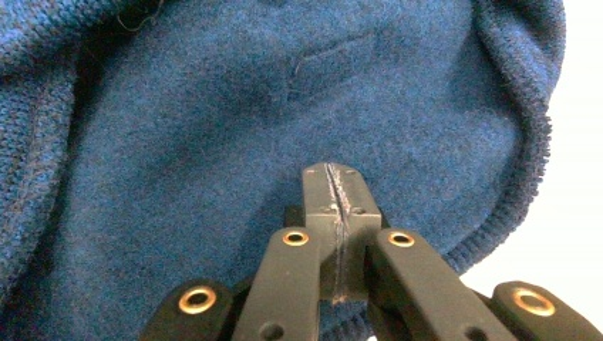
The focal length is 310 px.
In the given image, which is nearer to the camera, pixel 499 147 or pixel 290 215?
pixel 290 215

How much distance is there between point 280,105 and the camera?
11.7 centimetres

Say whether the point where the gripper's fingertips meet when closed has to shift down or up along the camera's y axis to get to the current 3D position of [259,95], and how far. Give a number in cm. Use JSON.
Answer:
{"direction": "up", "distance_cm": 3.5}

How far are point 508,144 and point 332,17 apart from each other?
90 millimetres

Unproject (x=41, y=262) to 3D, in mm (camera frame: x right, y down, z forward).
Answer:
(-89, 31, 105)

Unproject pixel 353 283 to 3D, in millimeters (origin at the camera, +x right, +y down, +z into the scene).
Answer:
(13, 29, 78)

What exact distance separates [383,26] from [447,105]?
0.141 feet

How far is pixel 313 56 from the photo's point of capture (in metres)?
0.112

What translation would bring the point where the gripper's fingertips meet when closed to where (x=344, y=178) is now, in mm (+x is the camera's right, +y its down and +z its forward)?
(4, -5, -19)

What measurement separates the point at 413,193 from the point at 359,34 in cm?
6.4

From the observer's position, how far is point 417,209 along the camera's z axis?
11.7 centimetres

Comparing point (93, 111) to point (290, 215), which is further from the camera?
point (93, 111)

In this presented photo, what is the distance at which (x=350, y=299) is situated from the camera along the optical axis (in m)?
0.079

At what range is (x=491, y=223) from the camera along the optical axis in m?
0.126

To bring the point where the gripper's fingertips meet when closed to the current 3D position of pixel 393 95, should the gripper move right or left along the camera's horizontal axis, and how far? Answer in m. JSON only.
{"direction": "right", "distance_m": 0.028}

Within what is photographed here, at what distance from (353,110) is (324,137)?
0.053 ft

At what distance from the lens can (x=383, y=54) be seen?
0.413 ft

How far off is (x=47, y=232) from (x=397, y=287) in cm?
11.6

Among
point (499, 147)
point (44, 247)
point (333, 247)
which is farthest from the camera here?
point (499, 147)

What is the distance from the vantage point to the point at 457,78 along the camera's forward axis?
0.136 m

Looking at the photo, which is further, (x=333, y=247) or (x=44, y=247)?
(x=44, y=247)

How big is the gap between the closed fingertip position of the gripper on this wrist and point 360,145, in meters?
0.024

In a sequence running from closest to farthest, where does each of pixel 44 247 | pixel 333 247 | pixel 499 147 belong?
pixel 333 247 → pixel 44 247 → pixel 499 147

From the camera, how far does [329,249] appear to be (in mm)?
78

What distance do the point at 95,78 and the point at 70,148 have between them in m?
0.027

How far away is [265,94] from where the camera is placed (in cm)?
11.3

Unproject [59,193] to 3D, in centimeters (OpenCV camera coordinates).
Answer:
(-8.5, 0.8, 10.7)
